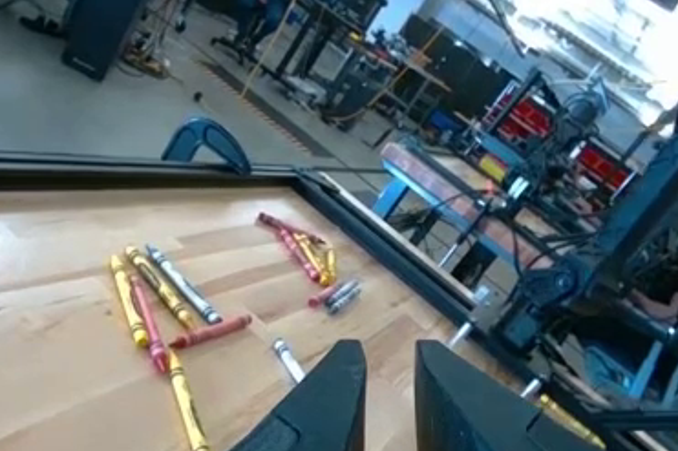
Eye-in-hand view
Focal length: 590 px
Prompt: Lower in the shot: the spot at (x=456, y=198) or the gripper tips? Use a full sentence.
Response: The gripper tips are lower in the shot.

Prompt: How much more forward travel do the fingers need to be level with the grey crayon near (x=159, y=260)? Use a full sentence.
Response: The approach-axis offset between the TCP and the grey crayon near (x=159, y=260) is 33.6 cm.

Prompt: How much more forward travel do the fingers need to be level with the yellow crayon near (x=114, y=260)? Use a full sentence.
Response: The approach-axis offset between the TCP and the yellow crayon near (x=114, y=260) is 30.5 cm.

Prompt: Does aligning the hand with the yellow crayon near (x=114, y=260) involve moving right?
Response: no

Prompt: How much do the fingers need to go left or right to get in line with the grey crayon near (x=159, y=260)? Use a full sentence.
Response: The lateral shift required before the jaws line up with the grey crayon near (x=159, y=260) is 15.1 cm to the left.

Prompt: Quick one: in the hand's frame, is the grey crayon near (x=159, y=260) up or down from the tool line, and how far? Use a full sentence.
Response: The up/down offset of the grey crayon near (x=159, y=260) from the tool axis, in the tool frame, is 9.5 cm down.

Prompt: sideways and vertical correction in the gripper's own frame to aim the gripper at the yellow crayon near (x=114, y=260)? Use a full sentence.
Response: Aligning the claw with the yellow crayon near (x=114, y=260) in the gripper's own frame takes 17.4 cm to the left and 8.5 cm down.

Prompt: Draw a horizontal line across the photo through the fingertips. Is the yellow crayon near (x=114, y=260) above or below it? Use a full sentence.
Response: The yellow crayon near (x=114, y=260) appears above the fingertips in the photo.

